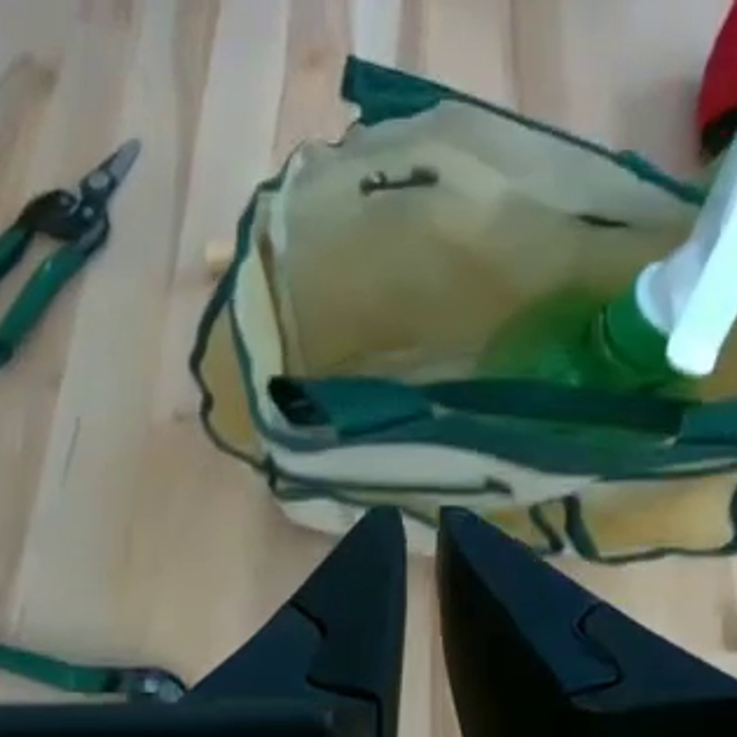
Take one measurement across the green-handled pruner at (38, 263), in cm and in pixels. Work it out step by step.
Real size ≈ 4.2 cm
Edge pixels: (6, 232), (63, 288)
Apparent size = sqrt((63 - 6)^2 + (288 - 232)^2) = 80 px
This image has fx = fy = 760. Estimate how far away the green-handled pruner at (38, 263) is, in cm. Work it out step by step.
Depth = focal length * real size / apparent size = 760 * 4.2 / 80 = 39.9 cm
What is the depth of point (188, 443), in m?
0.349
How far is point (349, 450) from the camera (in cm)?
21.0
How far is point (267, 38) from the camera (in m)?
0.462
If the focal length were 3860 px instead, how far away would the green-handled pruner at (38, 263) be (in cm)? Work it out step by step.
Depth = focal length * real size / apparent size = 3860 * 4.2 / 80 = 202.7 cm
